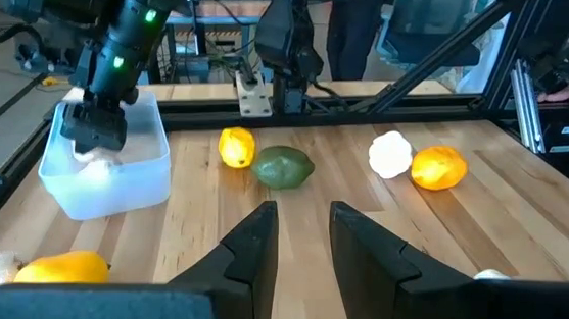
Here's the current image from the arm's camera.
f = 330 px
Q: Point (146, 93) further away than point (110, 213)?
A: yes
Q: Depth estimate for point (285, 225), please. (Unit: meters) Answer in a sentence.
A: The z-distance from the camera to point (285, 225) is 0.366 m.
Q: I'd like to know which is nearer the camera: point (195, 170) or point (217, 273). Answer in a sentence.
A: Of point (217, 273) and point (195, 170), the one nearer the lens is point (217, 273).
Q: Depth reading at point (244, 178)? (Unit: meters) Answer in a sentence.
A: From the lens, point (244, 178) is about 0.429 m away.
Q: Depth estimate for point (163, 219), please. (Unit: meters) Answer in a sentence.
A: From the lens, point (163, 219) is about 0.364 m away.
Q: Now find how far point (285, 225) is from point (146, 93). (Unit: meters) Answer in a sentence.
A: Taking depth into account, point (146, 93) and point (285, 225) are 0.284 m apart.
